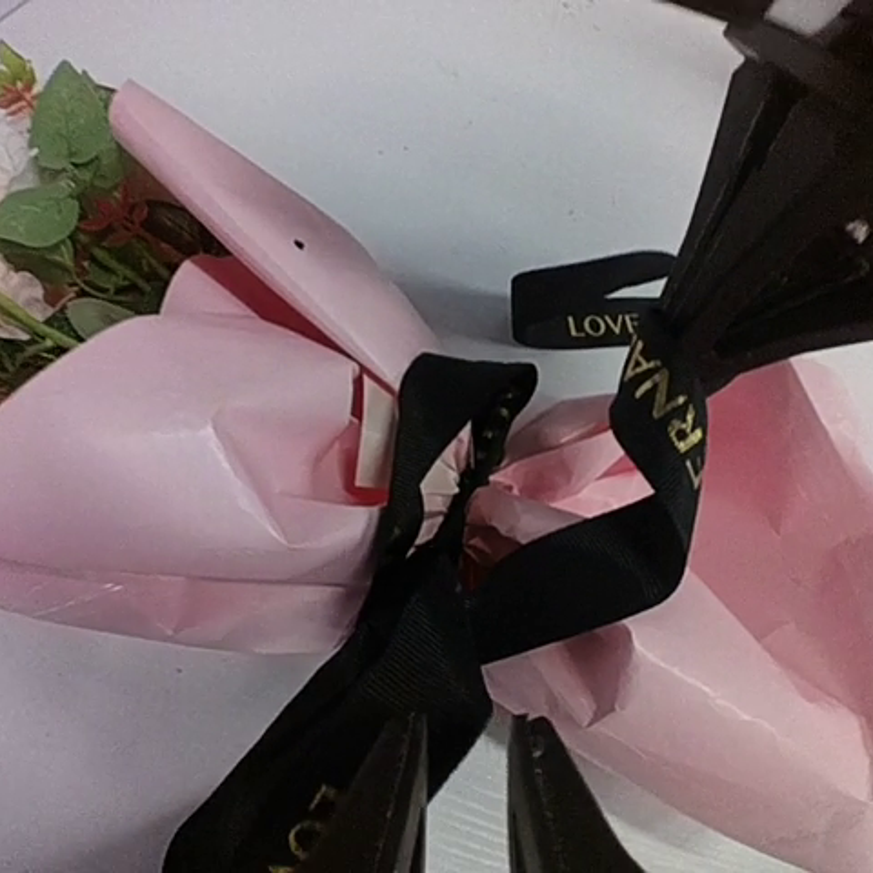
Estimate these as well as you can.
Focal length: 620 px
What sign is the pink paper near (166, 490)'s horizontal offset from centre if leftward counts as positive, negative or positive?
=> positive
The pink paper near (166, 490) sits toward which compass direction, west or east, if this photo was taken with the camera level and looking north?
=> west
